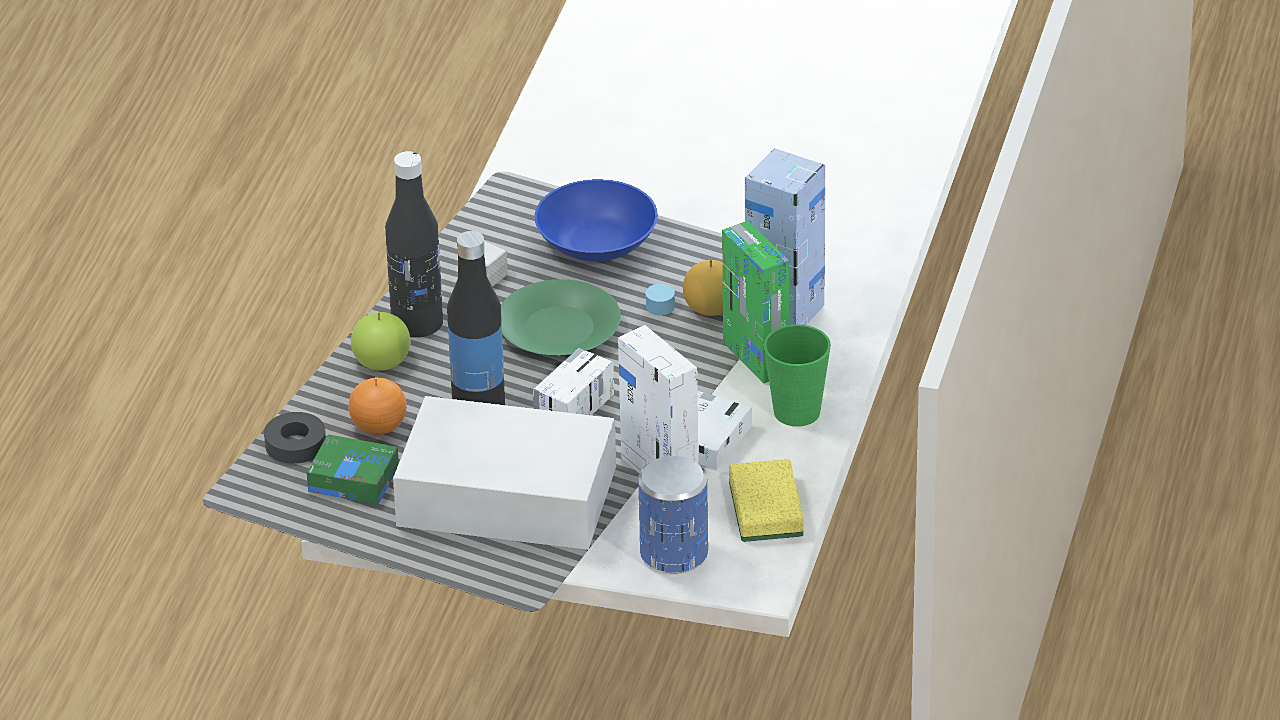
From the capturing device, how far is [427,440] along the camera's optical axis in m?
5.294

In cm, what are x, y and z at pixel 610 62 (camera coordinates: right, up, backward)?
(-3.6, 36.8, -598.1)

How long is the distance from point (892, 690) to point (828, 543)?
28.9 centimetres

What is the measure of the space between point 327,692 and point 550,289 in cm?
68.1

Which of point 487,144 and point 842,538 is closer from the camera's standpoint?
point 842,538

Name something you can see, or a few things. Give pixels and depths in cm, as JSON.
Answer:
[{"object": "box", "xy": [752, 294], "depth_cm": 541.9}]

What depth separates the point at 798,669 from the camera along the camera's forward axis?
5.990 m

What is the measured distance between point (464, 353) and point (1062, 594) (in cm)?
106.4

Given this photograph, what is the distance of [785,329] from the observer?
540.2cm

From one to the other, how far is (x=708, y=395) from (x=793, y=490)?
7.40 inches

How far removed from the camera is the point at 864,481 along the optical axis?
20.581ft

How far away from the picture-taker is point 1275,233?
6677mm

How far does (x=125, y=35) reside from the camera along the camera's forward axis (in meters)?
7.109

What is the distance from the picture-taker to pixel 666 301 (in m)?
5.566

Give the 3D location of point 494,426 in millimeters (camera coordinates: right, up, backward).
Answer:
(-160, -73, -5311)

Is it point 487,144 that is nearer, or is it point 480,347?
point 480,347

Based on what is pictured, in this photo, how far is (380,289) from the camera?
21.701 ft

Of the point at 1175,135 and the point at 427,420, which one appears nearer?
the point at 427,420
